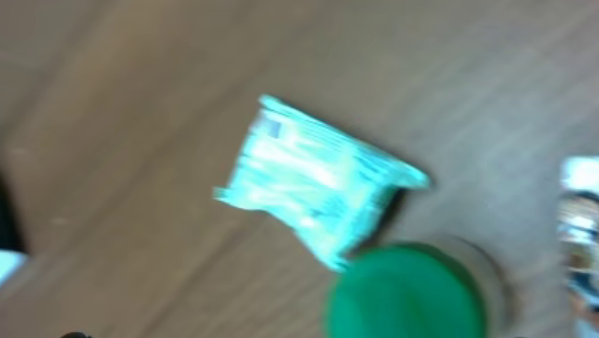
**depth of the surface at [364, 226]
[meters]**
Around 0.249 meters

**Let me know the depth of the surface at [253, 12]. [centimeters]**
Around 34.4 centimeters

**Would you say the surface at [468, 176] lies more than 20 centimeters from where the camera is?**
Yes

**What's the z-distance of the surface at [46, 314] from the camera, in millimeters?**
Around 437 millimeters

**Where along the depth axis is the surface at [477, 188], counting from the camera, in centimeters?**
Around 25.3 centimeters

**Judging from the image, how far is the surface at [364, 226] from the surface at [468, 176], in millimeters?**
Around 64 millimeters

